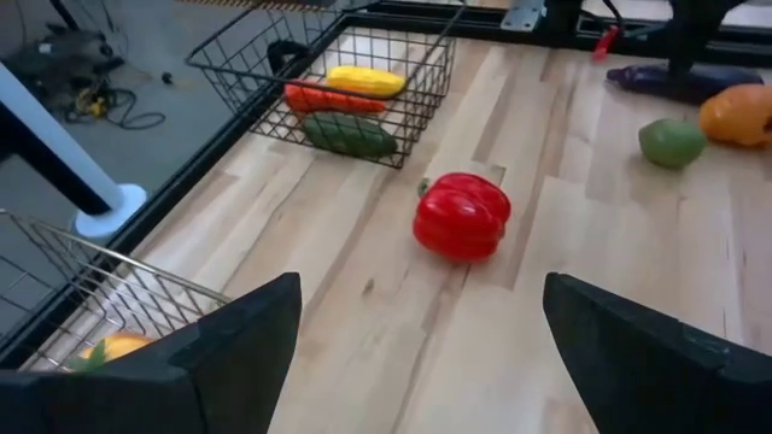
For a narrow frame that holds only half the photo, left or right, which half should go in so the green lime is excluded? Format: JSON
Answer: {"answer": "left"}
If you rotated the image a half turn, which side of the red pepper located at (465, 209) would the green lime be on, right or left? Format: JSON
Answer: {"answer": "left"}
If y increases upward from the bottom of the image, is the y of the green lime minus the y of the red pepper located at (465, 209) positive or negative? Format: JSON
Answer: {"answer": "positive"}
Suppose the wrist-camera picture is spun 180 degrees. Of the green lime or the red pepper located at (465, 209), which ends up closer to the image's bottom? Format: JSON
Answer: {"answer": "the green lime"}
